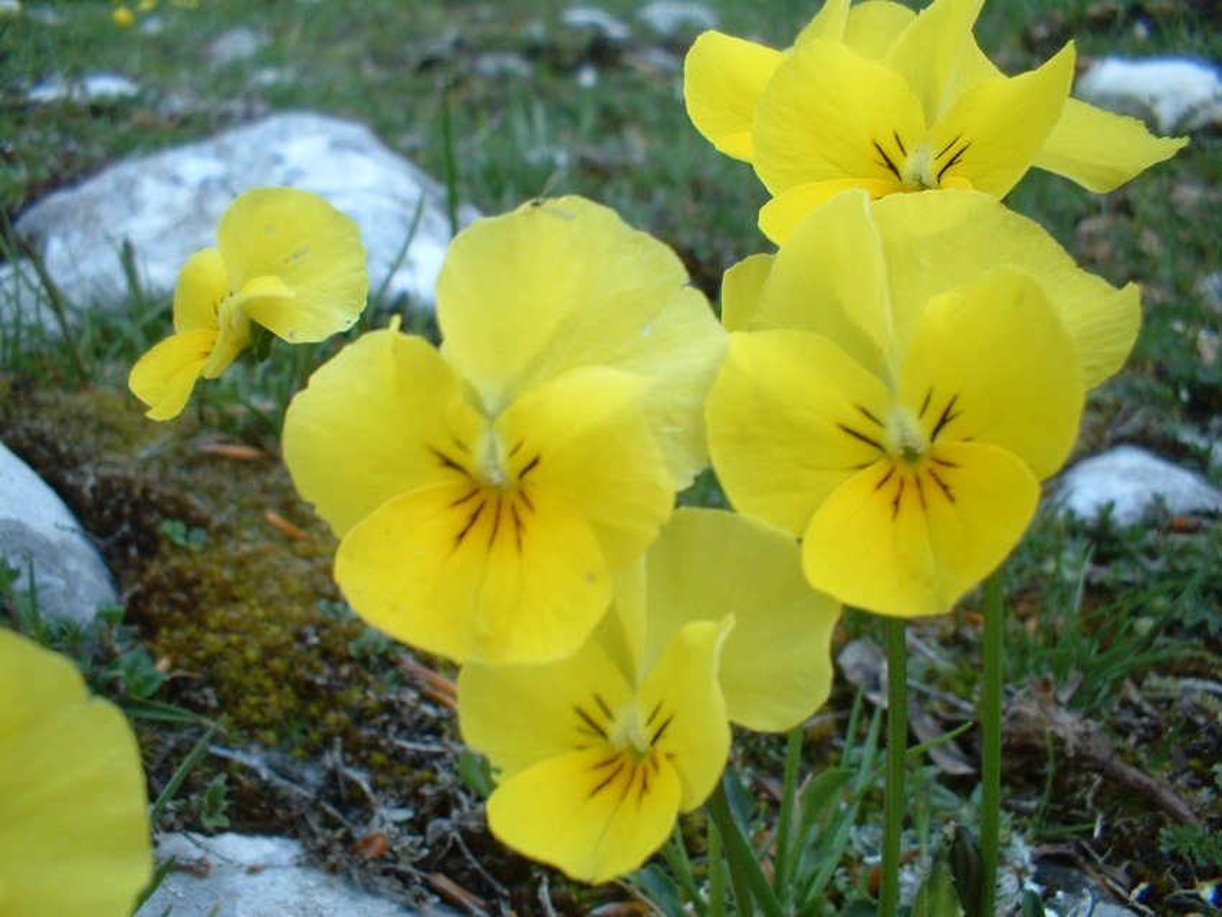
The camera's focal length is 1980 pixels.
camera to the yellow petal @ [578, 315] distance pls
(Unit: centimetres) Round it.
13 cm
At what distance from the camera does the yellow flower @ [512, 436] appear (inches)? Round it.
5 in
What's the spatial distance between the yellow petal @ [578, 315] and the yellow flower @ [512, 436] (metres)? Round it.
0.01 m
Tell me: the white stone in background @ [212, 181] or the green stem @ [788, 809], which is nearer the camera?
the green stem
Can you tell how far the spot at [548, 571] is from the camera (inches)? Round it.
5 in
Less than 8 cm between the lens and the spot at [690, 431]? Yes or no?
no
